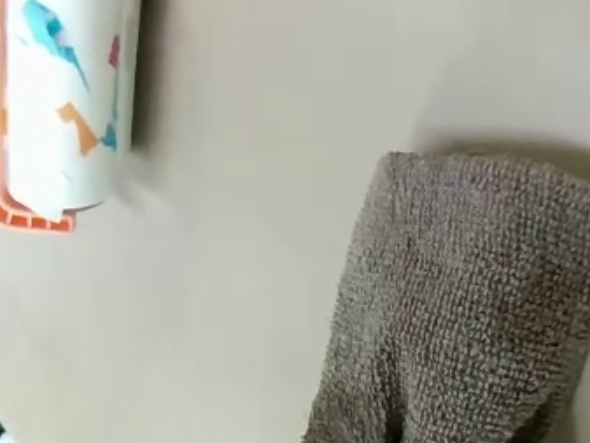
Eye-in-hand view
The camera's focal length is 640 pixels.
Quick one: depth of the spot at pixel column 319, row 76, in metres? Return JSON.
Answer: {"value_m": 0.199}
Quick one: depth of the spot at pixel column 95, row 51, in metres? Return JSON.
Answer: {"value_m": 0.225}
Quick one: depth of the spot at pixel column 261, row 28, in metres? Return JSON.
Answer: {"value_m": 0.211}
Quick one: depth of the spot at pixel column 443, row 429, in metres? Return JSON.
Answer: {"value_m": 0.136}
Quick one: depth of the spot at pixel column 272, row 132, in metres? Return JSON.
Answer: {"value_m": 0.218}
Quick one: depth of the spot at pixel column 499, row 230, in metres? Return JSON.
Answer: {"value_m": 0.133}
